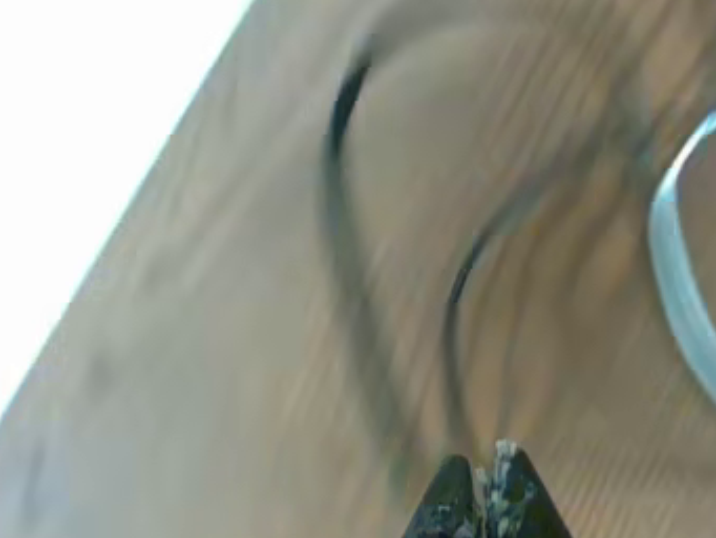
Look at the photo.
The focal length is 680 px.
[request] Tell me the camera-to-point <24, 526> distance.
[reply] 0.471 m
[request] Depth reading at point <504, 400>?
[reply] 0.295 m
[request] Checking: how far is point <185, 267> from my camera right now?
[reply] 0.459 m
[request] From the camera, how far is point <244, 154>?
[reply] 0.461 m
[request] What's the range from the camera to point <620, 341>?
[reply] 0.271 m
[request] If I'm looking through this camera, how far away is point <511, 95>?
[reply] 0.346 m
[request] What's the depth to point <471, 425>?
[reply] 0.301 m
